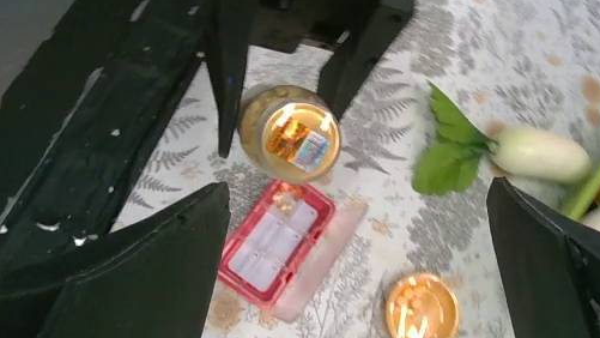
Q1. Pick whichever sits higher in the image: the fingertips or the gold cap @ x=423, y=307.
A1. In the image, the fingertips appear higher than the gold cap @ x=423, y=307.

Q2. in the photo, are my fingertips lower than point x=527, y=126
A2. Yes.

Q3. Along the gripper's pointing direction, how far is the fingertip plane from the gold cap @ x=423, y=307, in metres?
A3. 0.081 m.

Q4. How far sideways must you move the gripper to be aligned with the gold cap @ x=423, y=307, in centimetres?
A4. About 5.9 cm to the right, I think.

